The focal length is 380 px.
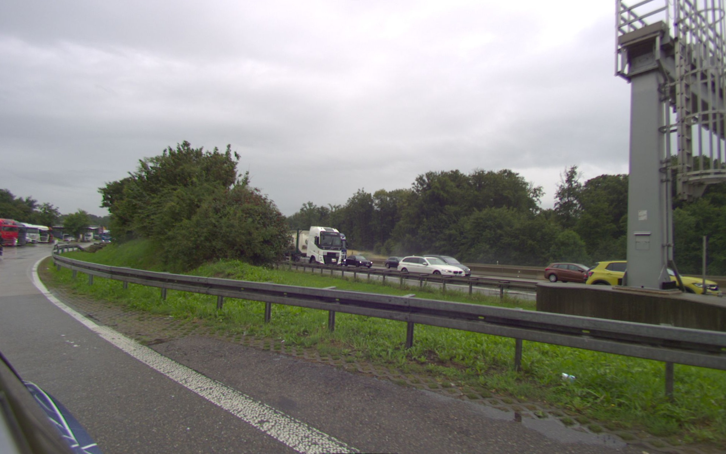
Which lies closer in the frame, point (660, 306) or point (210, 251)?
point (660, 306)

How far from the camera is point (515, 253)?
76.3 metres

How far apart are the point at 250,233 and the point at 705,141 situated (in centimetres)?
1242

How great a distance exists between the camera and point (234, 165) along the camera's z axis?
16.3 m

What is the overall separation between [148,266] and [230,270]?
8.44 meters

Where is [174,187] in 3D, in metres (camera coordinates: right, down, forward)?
(-7.43, -1.52, 15.37)

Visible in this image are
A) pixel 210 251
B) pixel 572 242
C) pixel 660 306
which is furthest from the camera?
pixel 572 242

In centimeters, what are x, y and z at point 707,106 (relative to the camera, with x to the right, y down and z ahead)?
(678, -224, 731)

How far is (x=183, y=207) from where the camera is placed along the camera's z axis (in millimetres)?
14017

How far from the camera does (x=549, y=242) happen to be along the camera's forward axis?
245ft

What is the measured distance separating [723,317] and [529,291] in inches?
230

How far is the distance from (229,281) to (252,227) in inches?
126

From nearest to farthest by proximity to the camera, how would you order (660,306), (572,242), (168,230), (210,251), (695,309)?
(695,309) → (660,306) → (210,251) → (168,230) → (572,242)

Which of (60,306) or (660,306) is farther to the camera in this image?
(60,306)

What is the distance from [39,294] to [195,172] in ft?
22.8

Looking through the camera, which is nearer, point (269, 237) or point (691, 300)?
point (691, 300)

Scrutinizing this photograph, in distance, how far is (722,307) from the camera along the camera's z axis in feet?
21.4

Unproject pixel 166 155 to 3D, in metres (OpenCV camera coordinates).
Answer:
(-9.52, -3.39, 18.84)

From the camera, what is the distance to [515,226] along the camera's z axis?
257 ft

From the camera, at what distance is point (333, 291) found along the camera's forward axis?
18.4 meters

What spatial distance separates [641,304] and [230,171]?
1470 cm

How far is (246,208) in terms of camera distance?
42.4ft

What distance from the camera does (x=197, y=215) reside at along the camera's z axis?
1283cm
